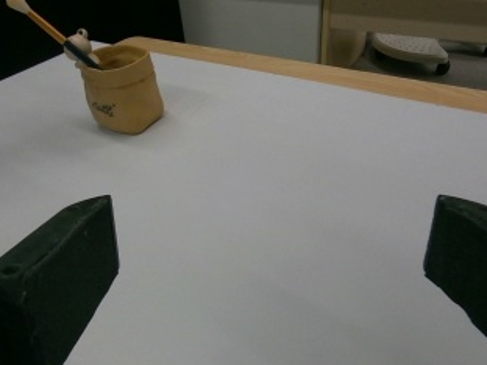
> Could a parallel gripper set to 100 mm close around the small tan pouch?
yes
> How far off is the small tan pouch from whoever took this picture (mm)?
351
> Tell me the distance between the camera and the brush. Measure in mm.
336
